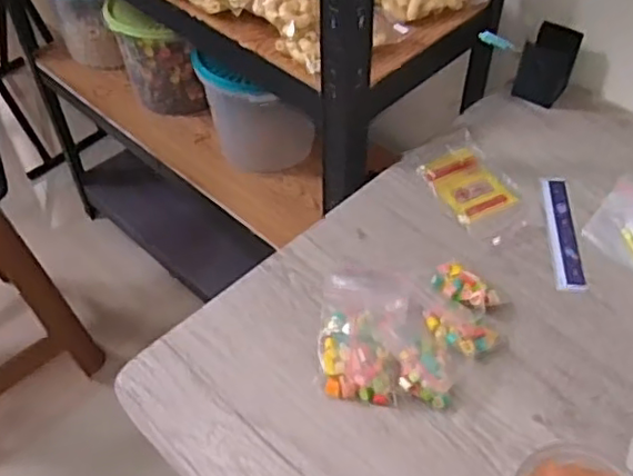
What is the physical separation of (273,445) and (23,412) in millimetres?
1072

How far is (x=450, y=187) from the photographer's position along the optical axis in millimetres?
772

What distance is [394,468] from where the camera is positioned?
0.565 m

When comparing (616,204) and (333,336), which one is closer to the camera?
(333,336)

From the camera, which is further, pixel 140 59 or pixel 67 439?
pixel 67 439

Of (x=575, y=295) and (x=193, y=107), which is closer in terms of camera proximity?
(x=575, y=295)

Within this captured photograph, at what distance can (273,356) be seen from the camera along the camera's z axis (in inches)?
24.91

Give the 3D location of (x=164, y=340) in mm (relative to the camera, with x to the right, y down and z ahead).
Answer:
(-145, 98, 642)

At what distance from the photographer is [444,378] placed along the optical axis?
0.599m

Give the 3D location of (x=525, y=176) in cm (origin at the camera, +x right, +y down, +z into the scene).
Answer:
(24.6, -7.2, 78.7)

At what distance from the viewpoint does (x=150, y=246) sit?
168.8 centimetres

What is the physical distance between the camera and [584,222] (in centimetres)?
73.4

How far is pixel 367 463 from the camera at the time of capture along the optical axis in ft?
1.868

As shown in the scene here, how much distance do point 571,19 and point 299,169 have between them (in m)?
0.513

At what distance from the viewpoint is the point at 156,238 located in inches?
65.82

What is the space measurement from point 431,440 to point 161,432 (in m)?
0.234

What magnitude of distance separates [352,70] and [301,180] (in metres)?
0.483

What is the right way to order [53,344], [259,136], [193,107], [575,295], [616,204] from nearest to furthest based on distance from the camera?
[575,295], [616,204], [259,136], [193,107], [53,344]

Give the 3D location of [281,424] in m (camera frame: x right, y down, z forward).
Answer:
(-0.031, 0.165, 0.593)

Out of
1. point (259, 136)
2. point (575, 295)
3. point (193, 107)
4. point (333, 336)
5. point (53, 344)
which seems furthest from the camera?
point (53, 344)

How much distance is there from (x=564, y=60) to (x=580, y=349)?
0.408 m

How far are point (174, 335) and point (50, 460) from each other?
3.631ft

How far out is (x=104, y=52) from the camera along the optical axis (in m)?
1.390
